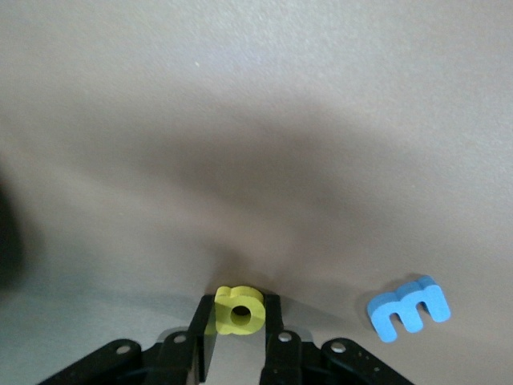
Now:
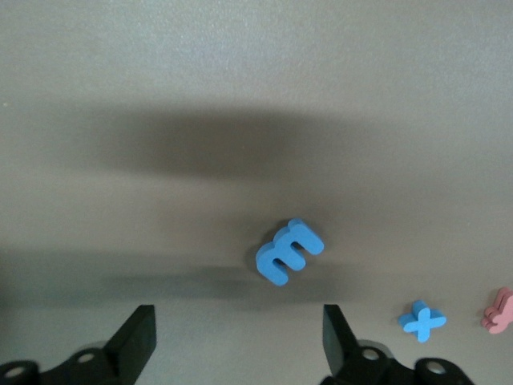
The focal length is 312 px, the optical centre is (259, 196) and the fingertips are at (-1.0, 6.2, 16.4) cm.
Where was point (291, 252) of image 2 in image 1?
[413, 311]
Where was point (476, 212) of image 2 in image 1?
out of view
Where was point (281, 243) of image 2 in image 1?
[409, 298]
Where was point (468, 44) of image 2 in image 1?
out of view
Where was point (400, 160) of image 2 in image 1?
out of view
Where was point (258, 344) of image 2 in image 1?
out of view
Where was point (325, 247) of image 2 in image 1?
[450, 317]
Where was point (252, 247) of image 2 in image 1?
[370, 291]
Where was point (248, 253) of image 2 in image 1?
[362, 295]
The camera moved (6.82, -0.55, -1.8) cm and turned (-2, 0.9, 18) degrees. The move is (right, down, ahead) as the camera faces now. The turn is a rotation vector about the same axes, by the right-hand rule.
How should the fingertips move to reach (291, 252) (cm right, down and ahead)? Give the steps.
Same point in image 1: (413, 311)
Lens distortion: small
Corrected for the turn = (413, 311) rotated by (2, -0.9, -18) degrees = (431, 247)
Shift in x = 431 - 291 = 140 px
Pixels from centre = 431 - 259 = 172 px
Depth = (focal length * move right - pixels from centre * move ahead) / shift = (312 * 6.82 - 172 * (-1.8)) / 140 = (2127.84 - (-309.6)) / 140 = 2437.44 / 140 = 17.4 cm
Right of the camera = (x - centre x) * depth / focal length = (291 - 259) * 17.4 / 312 = 1.8 cm
Down from the camera = (y - centre y) * depth / focal length = (252 - 196) * 17.4 / 312 = 3.1 cm
From the fingertips = (right, down, depth) - fingertips = (1.8, 3.1, 17.4) - (-1.0, 6.2, 16.4) = (2.8, -3.1, 1.0) cm
Is that point where the fingertips would close? no
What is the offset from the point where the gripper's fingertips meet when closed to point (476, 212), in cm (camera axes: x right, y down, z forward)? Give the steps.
Same point in image 1: out of view, so can't triangulate
Depth by eye ≈ 18.4 cm
Right of the camera ≈ 13.0 cm
Down from the camera ≈ 1.0 cm
From the fingertips = (right, down, depth) - fingertips = (13.0, 1.0, 18.4) - (-1.0, 6.2, 16.4) = (14.0, -5.2, 2.0) cm
Is that point where the fingertips would close? no
